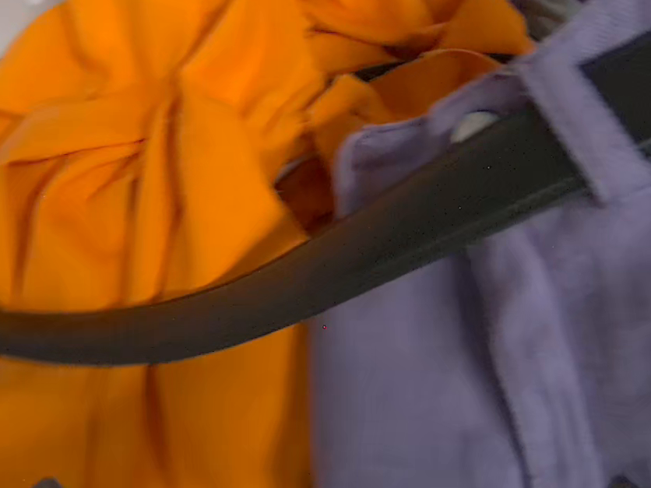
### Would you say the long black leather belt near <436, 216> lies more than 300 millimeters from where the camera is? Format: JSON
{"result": false}

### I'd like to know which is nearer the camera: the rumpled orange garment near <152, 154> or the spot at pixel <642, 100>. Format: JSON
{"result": "spot at pixel <642, 100>"}

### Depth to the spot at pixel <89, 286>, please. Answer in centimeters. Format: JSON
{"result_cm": 25.9}

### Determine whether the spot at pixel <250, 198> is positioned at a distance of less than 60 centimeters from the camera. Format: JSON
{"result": true}

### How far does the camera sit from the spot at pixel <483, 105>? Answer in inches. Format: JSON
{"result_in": 7.0}

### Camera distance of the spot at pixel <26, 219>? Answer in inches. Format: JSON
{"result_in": 10.4}

